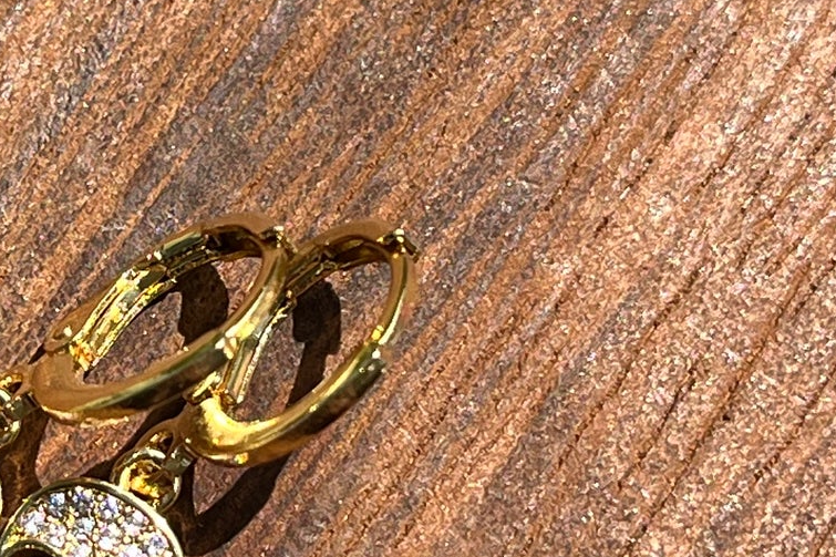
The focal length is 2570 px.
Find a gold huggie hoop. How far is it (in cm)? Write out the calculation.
Location: (144, 292)
Edge pixels: (37, 404), (287, 239)
Size in pixels = sqrt((287 - 37)**2 + (404 - 239)**2) = 300 px
Real size ~ 1.4 cm
Depth = focal length * real size / size in pixels = 2570 * 1.4 / 300 = 12.0 cm
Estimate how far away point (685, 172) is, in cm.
12.2
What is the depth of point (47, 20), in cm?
12.6
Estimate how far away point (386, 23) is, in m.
0.12
